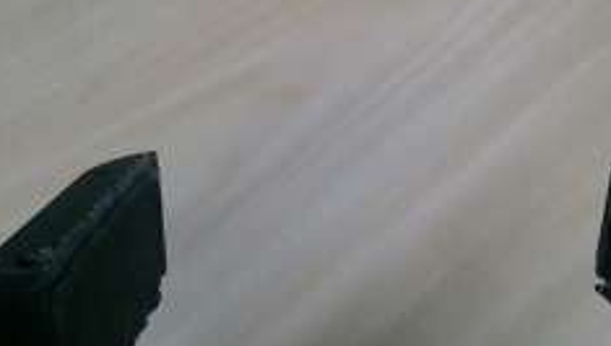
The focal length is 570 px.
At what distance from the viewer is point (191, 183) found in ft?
0.554

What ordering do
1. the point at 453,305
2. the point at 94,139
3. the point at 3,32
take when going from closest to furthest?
the point at 453,305, the point at 94,139, the point at 3,32

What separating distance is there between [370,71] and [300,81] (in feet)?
0.077

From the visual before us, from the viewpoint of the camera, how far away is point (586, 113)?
0.579 feet

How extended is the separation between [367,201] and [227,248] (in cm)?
4.2

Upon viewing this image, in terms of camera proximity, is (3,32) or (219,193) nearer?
(219,193)

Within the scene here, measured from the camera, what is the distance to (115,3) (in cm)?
20.2

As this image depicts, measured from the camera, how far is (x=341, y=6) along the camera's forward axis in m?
0.199

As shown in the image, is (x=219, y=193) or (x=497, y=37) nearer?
(x=219, y=193)

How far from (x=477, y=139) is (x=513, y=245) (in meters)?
0.035

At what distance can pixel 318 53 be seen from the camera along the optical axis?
0.622ft

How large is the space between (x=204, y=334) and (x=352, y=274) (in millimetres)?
42

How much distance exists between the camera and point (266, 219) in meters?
0.163

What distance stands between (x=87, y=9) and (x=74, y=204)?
143mm

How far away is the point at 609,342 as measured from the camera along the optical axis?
145mm

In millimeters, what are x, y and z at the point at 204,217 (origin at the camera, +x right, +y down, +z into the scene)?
(-29, 12, 164)

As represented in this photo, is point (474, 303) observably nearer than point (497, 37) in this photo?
Yes

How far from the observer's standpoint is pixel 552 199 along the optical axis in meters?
0.164

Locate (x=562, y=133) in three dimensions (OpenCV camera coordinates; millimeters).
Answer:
(81, -12, 174)

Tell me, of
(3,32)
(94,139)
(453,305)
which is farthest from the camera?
(3,32)

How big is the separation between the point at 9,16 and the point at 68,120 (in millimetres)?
53

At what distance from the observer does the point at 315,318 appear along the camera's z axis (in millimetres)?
150

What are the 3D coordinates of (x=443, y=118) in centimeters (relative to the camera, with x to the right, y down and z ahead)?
(4.4, -1.7, 17.7)
